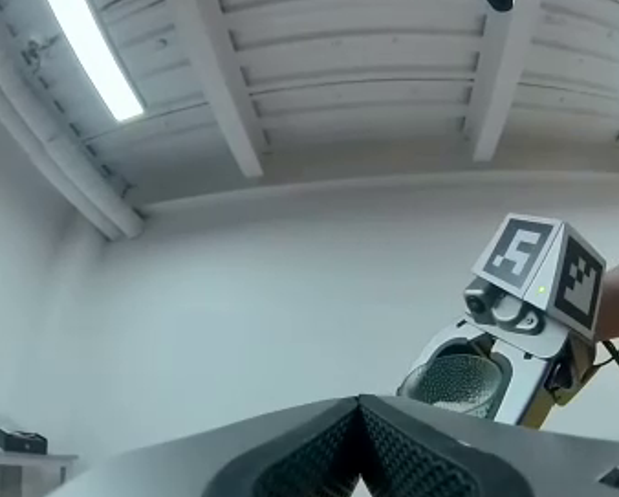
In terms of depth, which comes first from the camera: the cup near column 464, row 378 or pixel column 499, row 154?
the cup near column 464, row 378

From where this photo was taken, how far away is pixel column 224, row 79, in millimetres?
1379 millimetres

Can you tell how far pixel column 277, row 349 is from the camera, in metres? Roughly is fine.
1.53 metres

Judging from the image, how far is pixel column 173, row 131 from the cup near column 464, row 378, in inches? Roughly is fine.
92 inches

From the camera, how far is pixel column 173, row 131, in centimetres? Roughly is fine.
196 centimetres

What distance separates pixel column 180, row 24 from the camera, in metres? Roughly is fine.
1.14 metres

